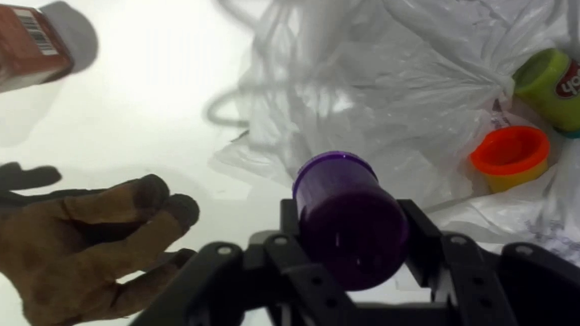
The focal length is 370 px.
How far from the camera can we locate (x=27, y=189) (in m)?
0.300

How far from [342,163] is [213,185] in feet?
0.563

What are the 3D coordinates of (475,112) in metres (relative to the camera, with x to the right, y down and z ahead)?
(0.147, -0.040, 0.297)

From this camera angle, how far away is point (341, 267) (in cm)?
13.8

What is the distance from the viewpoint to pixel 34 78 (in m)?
0.240

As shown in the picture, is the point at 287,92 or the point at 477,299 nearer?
the point at 477,299

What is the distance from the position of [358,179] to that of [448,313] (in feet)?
0.199

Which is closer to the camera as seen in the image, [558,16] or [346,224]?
[346,224]

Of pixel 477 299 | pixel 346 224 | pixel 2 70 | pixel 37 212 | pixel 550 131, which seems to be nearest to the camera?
pixel 477 299

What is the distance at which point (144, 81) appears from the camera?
27.7 cm

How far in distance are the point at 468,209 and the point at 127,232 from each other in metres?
0.264

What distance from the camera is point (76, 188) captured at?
302 mm

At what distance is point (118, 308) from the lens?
26.0 centimetres

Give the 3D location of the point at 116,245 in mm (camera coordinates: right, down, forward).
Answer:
(-124, 59, 259)

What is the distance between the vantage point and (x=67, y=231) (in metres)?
0.267

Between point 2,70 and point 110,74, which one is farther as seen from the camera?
point 110,74

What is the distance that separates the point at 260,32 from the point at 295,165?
4.06 inches

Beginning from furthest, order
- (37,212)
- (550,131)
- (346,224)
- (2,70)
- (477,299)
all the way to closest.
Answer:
1. (550,131)
2. (37,212)
3. (2,70)
4. (346,224)
5. (477,299)

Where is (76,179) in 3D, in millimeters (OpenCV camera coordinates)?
(-176, 13, 299)

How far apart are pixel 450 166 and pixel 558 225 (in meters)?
0.084

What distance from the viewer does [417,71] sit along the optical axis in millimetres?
286

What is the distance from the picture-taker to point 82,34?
0.866ft

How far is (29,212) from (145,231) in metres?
0.085
